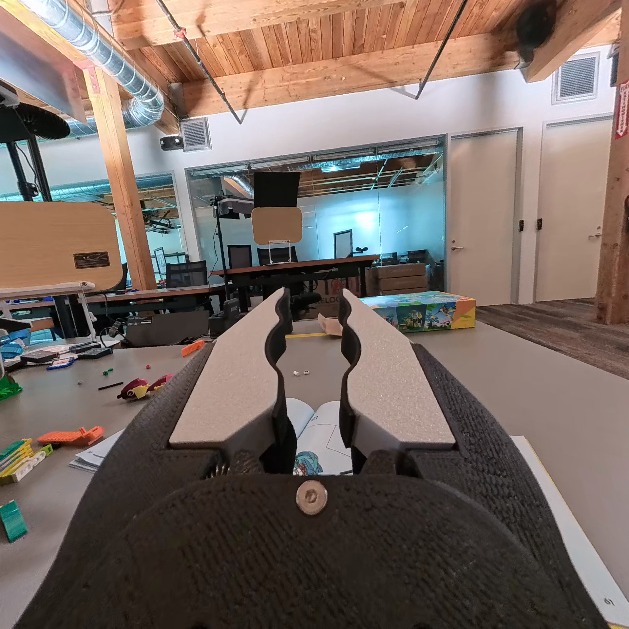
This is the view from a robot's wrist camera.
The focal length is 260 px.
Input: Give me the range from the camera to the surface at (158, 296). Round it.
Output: 201 centimeters.
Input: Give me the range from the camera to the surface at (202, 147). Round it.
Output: 377 centimeters.
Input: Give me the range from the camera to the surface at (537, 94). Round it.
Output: 339 centimeters.
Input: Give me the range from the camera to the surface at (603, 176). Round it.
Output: 354 centimeters.
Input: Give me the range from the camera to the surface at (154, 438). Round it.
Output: 6 centimeters.
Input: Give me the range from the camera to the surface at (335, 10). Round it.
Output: 235 centimeters.
